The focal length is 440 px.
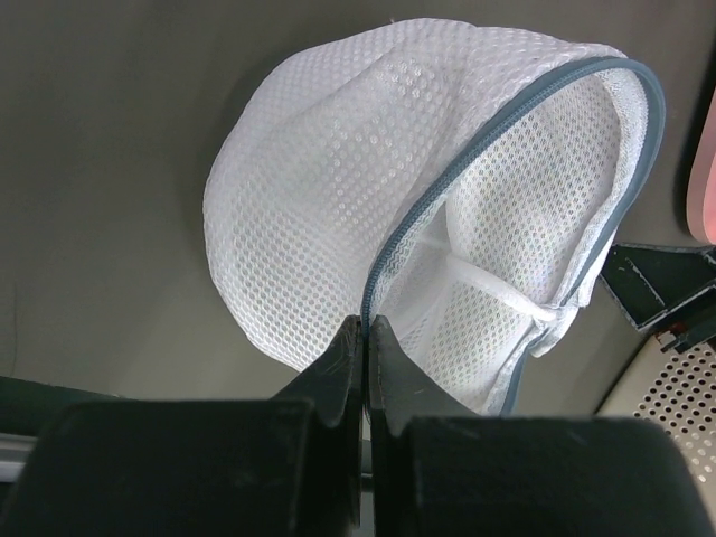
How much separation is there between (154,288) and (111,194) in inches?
1.82

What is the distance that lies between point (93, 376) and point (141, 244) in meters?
0.07

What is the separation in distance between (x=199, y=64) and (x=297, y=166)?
0.06m

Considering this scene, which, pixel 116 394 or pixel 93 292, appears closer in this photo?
pixel 93 292

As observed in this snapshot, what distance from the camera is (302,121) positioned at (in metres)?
0.17

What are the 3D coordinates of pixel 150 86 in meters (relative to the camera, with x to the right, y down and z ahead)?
(-0.085, -0.073, 0.173)

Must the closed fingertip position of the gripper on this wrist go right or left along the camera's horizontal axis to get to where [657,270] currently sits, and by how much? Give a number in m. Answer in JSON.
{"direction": "right", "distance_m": 0.204}

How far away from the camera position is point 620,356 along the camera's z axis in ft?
1.56

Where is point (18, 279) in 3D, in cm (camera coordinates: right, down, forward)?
(-13.8, 0.4, 17.3)

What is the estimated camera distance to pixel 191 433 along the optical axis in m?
0.03

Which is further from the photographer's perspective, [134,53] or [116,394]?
[116,394]

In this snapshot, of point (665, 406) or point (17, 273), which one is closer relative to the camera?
point (17, 273)

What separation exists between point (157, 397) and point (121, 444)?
8.46 inches

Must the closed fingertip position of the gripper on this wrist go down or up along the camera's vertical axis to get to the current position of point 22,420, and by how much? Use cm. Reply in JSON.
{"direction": "down", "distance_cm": 4.9}

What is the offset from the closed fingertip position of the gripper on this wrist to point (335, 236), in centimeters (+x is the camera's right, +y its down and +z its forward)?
(-1.2, -3.2, 2.0)

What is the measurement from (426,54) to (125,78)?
11.6cm

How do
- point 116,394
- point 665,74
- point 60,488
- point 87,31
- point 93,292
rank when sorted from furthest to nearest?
point 665,74 > point 116,394 > point 93,292 > point 87,31 > point 60,488

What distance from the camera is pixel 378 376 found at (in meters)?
0.09

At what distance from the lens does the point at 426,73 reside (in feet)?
0.51

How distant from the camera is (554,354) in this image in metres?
0.40

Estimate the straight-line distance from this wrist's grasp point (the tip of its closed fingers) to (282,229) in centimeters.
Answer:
5.6

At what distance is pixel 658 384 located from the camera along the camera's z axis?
0.46 m

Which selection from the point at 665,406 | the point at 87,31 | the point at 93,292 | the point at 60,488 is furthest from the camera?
the point at 665,406

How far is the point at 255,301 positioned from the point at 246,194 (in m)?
0.04

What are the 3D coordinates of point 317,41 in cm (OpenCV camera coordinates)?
(-2.1, -10.5, 20.0)

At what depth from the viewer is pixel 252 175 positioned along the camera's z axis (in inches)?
6.98

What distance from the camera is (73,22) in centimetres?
15.5
